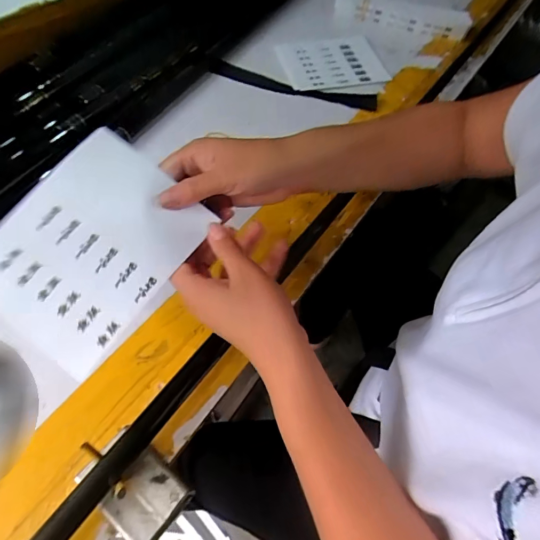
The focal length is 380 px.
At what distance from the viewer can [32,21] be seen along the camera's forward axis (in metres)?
0.52

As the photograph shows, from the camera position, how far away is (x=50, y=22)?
0.54 meters

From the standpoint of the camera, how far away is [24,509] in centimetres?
31.1

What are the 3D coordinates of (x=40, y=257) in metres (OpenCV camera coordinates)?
(-0.173, -0.009, 0.286)

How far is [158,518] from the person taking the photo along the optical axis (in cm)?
30.7

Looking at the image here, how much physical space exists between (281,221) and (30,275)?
276mm

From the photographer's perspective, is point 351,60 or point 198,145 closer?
point 198,145

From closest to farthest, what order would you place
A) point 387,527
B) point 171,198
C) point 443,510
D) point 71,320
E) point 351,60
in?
1. point 443,510
2. point 387,527
3. point 71,320
4. point 171,198
5. point 351,60

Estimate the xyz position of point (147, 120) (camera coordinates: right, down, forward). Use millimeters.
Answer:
(-176, -214, 544)

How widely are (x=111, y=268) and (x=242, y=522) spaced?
0.48m

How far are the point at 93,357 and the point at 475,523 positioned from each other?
256 mm

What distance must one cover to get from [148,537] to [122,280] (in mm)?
205

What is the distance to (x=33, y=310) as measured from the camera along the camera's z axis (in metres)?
0.28

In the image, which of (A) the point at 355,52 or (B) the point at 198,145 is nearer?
(B) the point at 198,145

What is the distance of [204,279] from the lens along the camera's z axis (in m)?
0.28

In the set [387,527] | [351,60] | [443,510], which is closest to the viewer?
[443,510]

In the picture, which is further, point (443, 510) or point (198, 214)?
point (198, 214)

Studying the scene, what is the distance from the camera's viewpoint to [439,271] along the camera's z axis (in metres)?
1.14

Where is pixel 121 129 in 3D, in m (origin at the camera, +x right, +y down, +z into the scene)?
(-0.197, -0.186, 0.502)

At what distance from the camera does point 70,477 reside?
0.32 metres

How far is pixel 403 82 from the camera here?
625 millimetres

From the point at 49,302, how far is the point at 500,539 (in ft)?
1.00

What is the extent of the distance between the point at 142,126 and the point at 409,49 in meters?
0.48
